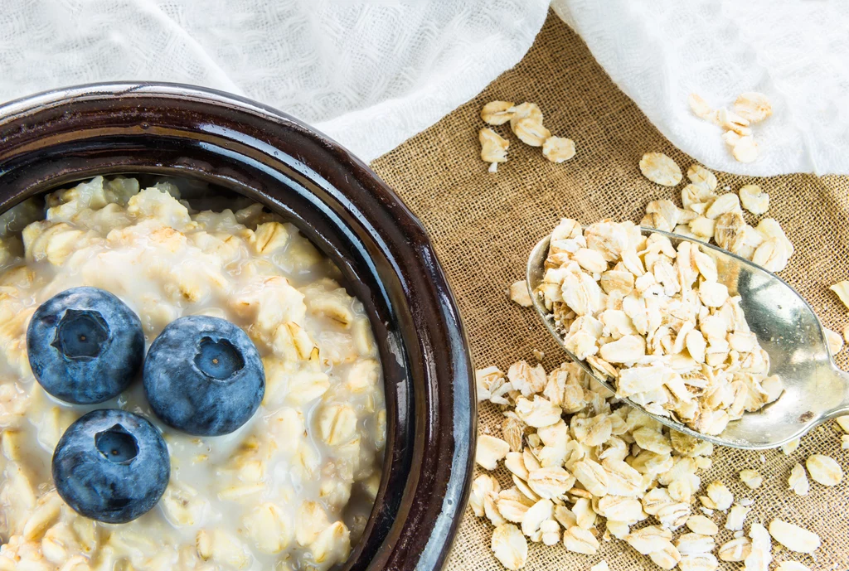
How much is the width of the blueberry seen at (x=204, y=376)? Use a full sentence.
The blueberry seen at (x=204, y=376) measures 0.6 inches across.
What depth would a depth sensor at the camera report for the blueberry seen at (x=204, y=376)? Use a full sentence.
Along the camera's viewing axis, the blueberry seen at (x=204, y=376) is 6.4 inches out.
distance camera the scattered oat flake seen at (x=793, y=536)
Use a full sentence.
Looking through the camera, the scattered oat flake seen at (x=793, y=536) is about 8.8 inches away.
